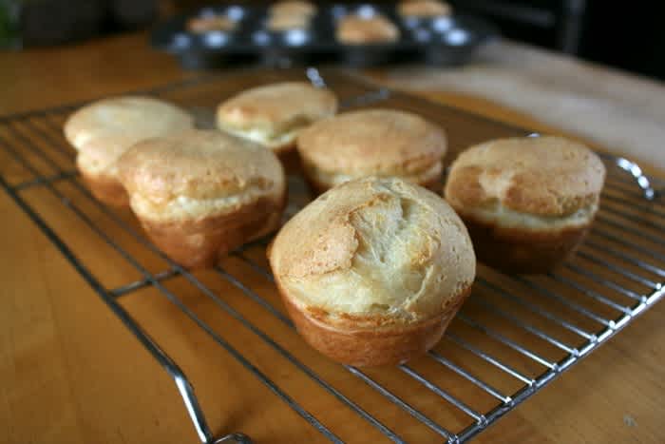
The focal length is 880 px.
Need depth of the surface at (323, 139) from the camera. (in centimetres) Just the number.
40.9
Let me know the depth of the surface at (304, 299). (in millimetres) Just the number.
316
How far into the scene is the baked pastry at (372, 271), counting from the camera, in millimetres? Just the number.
308
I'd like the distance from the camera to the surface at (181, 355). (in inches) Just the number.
13.5
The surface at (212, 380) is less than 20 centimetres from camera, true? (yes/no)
no
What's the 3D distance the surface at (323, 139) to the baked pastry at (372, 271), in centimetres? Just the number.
11.7
